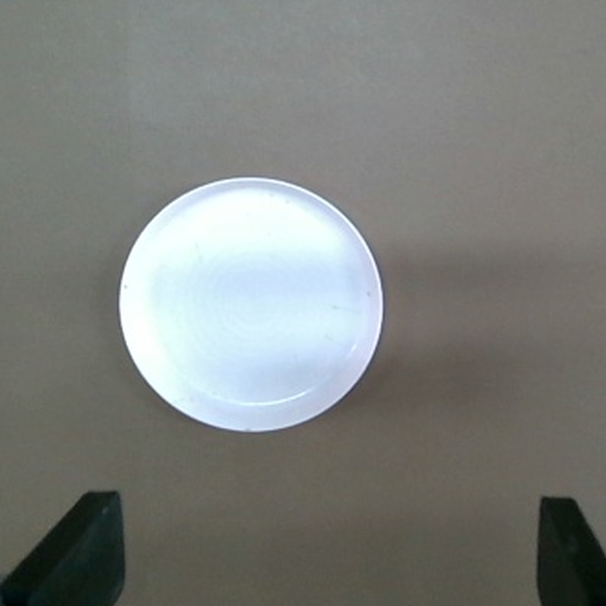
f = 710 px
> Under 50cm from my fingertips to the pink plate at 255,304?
Yes
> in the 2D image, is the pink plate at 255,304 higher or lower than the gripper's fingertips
Higher
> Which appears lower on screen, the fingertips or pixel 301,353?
The fingertips
